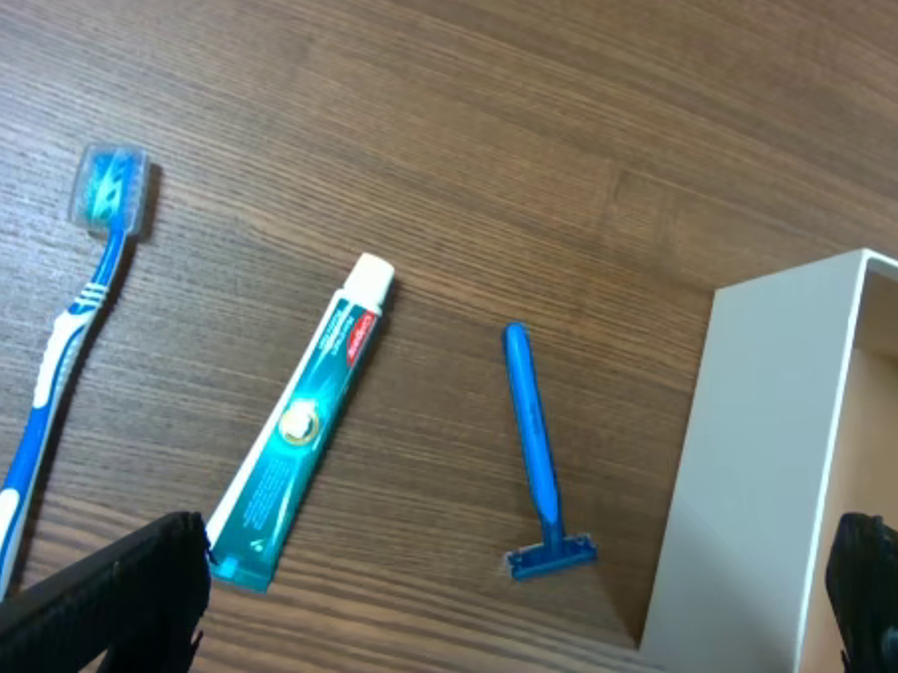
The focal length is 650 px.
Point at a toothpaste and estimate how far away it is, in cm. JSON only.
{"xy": [249, 524], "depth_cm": 25.8}
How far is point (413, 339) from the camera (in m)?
0.295
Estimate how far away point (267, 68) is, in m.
0.293
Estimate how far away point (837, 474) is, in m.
0.353
